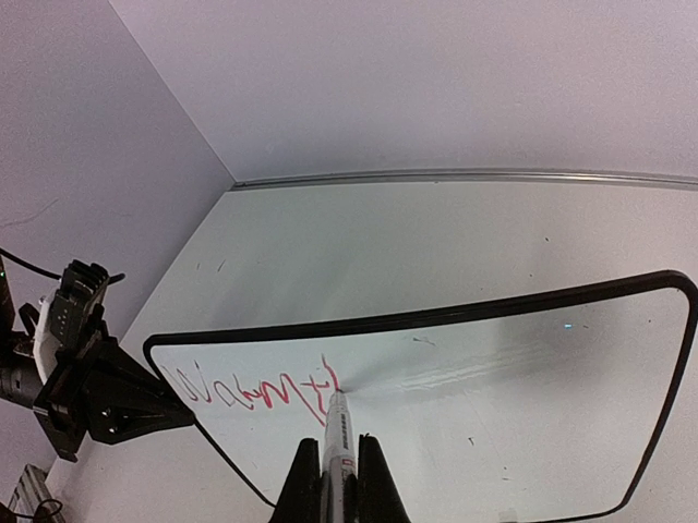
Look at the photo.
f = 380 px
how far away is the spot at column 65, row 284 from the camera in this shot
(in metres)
about 0.177 m
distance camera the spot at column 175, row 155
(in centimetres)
about 69.3 cm
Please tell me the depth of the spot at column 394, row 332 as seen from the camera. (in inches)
about 5.8 in
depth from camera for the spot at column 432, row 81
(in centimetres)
about 44.6 cm
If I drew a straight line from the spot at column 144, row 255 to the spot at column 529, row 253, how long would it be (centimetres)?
about 65.0 cm
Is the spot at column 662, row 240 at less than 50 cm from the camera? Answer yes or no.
yes
